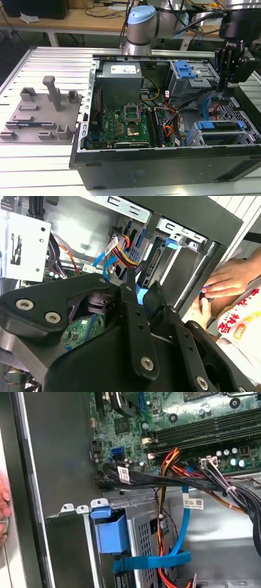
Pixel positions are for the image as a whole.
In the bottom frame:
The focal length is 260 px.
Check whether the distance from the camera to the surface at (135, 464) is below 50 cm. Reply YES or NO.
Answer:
YES
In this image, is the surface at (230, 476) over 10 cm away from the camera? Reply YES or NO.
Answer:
YES
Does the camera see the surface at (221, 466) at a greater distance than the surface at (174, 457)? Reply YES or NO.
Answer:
YES
